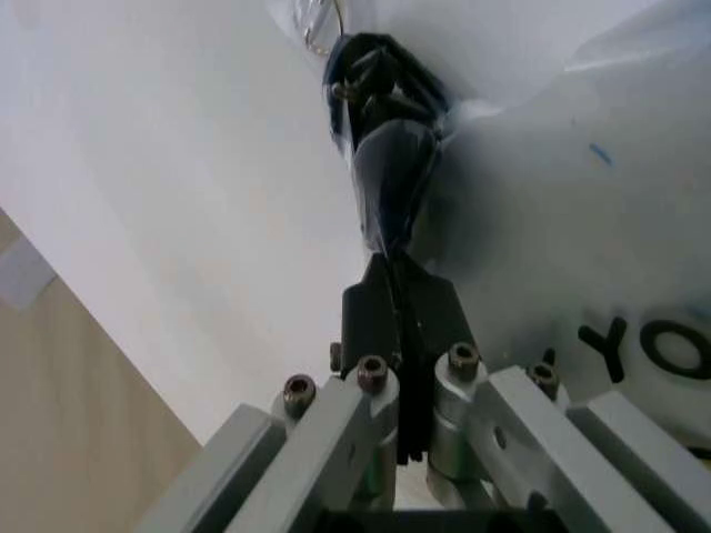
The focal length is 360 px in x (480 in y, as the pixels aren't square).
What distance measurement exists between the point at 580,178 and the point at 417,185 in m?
0.055

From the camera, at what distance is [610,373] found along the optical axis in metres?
0.145

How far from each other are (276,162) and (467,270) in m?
0.129

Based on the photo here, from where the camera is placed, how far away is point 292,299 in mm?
290

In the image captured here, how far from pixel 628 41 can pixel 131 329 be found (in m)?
0.708

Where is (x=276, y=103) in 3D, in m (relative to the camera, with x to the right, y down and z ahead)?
(-0.044, -0.070, 0.204)

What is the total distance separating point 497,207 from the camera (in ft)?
0.477

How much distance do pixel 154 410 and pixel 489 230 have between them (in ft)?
6.523

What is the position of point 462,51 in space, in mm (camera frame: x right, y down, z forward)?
(42, -63, 138)

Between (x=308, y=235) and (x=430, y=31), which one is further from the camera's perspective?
(x=308, y=235)

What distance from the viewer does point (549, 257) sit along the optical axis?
140 millimetres

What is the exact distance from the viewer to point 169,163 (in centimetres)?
29.7

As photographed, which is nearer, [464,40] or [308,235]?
[464,40]

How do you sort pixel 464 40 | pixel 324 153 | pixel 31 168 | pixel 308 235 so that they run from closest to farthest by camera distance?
1. pixel 464 40
2. pixel 324 153
3. pixel 308 235
4. pixel 31 168

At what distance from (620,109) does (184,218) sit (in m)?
0.320

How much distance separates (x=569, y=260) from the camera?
0.135m

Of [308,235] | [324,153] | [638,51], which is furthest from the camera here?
[308,235]

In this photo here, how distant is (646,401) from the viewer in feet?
0.461

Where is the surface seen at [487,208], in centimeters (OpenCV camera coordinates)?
(5.5, -1.9, 14.8)

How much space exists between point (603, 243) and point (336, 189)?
131 millimetres

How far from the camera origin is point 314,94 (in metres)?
0.186

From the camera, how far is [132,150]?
320 mm

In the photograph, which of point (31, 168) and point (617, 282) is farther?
point (31, 168)
